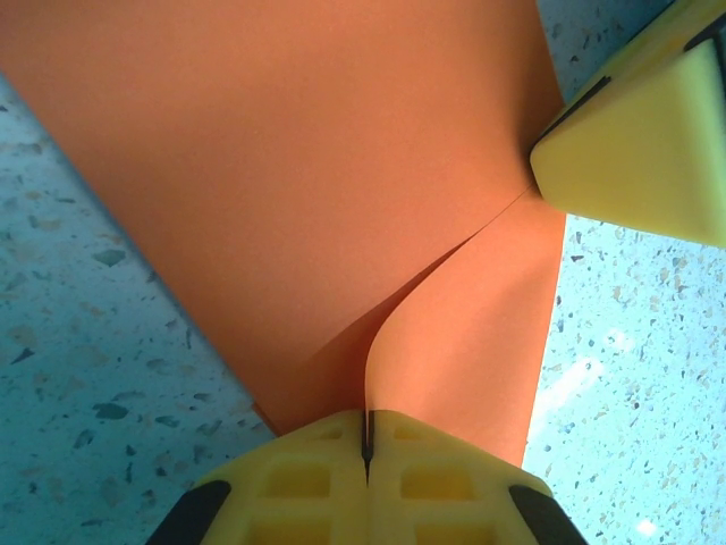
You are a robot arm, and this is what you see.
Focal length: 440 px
**What depth does the camera see point x=698, y=38 at, in m? A rough figure will do.**
0.07

**What's the depth to point x=192, y=318, in m? A rough figure will do.**
0.08

**How do point x=545, y=399 and point x=82, y=74 compare, which is closer to the camera?**
point x=82, y=74

**In three-dimensional space, how far apart are point x=82, y=74 and point x=101, y=249, in m? A rough figure will do.**
0.03

**Give me the direct distance from point x=694, y=93 to point x=545, y=399. Answer in m. A rough figure will do.**
0.08

**What's the distance from my viewpoint to point x=336, y=464, in m? A rough figure will do.**
0.07

